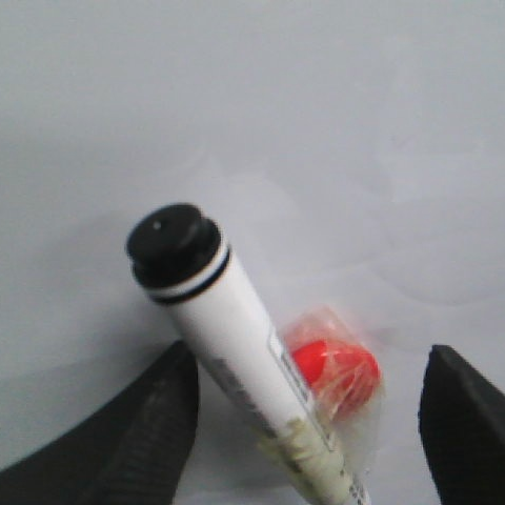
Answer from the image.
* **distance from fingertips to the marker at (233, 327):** 3.3 cm.
